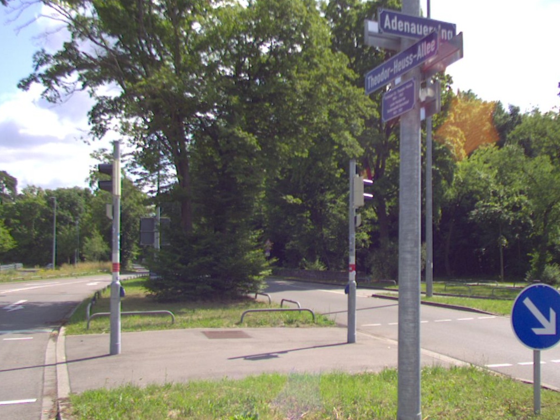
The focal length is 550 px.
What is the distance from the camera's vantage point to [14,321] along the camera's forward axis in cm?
1604

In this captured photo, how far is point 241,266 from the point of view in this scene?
1807 centimetres

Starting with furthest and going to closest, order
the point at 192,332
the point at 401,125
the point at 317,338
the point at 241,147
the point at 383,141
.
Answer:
the point at 383,141 → the point at 241,147 → the point at 192,332 → the point at 317,338 → the point at 401,125

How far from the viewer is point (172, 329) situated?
12.7 metres

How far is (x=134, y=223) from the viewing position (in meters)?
79.6

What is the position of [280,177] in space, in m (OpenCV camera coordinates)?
(0.04, -1.16, 20.57)

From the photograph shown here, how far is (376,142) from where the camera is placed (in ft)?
118

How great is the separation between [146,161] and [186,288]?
5.03 m

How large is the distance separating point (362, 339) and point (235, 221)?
33.2 ft

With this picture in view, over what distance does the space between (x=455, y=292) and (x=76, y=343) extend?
23.3m

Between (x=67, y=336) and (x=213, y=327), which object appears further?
(x=213, y=327)

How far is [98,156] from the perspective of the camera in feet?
77.3

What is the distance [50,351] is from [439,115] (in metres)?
8.76

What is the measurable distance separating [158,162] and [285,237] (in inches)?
1499

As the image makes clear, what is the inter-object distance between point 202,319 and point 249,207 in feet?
18.8

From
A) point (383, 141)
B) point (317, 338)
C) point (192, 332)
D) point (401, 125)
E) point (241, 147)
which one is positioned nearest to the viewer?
point (401, 125)

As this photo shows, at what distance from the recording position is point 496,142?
166ft

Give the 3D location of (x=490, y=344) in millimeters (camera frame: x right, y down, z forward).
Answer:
(4178, 2593, 10599)

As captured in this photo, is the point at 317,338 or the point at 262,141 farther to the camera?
the point at 262,141

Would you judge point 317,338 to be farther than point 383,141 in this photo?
No

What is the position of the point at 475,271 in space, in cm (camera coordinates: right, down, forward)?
(2098, 641, 5781)

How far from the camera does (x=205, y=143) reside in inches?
946

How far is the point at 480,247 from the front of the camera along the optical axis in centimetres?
5220
